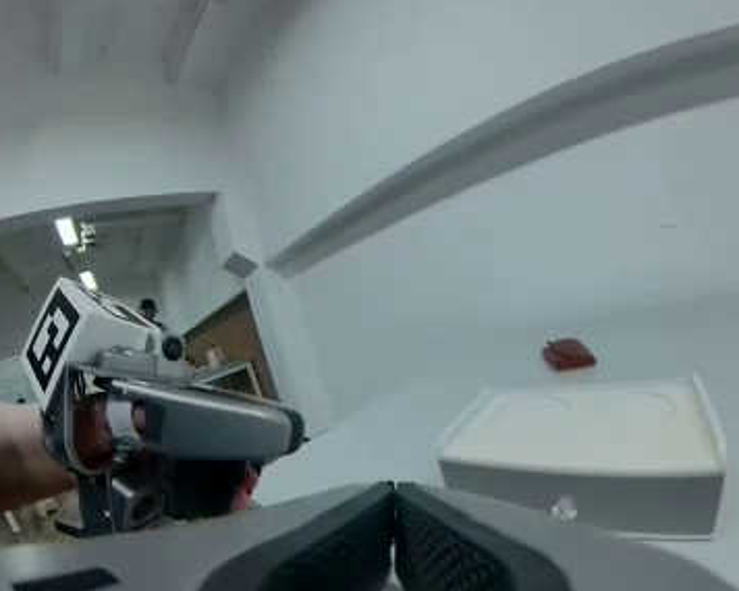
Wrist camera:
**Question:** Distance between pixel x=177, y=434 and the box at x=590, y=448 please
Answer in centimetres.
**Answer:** It's about 27.8 centimetres.

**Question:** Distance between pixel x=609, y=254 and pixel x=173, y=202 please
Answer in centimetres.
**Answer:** It's about 271.6 centimetres.

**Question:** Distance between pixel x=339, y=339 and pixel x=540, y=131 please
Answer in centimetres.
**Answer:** It's about 159.6 centimetres.

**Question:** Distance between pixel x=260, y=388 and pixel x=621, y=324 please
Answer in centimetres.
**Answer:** It's about 343.7 centimetres.

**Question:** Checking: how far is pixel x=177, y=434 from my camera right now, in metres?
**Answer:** Depth: 0.130 metres.

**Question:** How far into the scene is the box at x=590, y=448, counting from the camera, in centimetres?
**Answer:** Roughly 19.2 centimetres.

